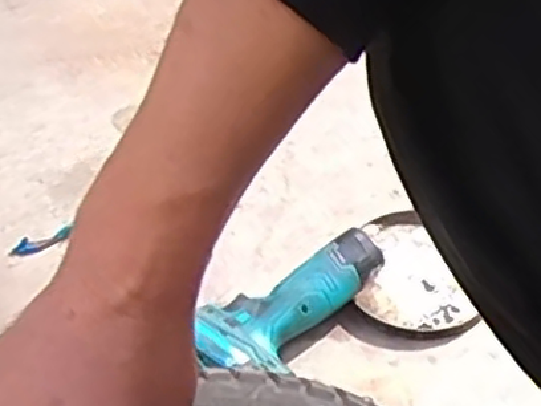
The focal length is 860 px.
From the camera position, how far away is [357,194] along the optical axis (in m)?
0.87

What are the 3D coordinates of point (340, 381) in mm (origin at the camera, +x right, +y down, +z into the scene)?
(58, 148, 719)

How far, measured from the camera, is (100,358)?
0.31m

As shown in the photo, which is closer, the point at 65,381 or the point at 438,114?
the point at 65,381

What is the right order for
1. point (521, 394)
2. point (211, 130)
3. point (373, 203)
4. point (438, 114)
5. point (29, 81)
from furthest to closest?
point (29, 81), point (373, 203), point (521, 394), point (438, 114), point (211, 130)

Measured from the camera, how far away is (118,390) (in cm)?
31.1

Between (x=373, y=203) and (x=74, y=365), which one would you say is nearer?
(x=74, y=365)

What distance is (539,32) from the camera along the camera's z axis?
337 mm

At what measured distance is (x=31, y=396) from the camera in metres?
0.31

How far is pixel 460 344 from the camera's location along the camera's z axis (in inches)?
28.78

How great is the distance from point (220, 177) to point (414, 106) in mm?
89

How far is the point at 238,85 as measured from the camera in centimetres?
31.0

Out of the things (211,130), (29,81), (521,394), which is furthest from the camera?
(29,81)

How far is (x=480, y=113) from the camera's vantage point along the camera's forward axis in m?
0.34

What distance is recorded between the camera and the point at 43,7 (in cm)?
113.5

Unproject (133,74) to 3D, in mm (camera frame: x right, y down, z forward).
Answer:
(-160, -151, 1049)

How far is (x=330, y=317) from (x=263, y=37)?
46.5 centimetres

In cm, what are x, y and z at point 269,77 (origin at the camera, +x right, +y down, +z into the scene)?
(0.0, -4.5, 31.3)

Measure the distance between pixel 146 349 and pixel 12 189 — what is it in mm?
625

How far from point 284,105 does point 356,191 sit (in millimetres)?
557

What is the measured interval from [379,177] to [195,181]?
1.958 ft

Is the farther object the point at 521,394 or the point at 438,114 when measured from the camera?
the point at 521,394

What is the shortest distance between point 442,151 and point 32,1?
91.1 centimetres
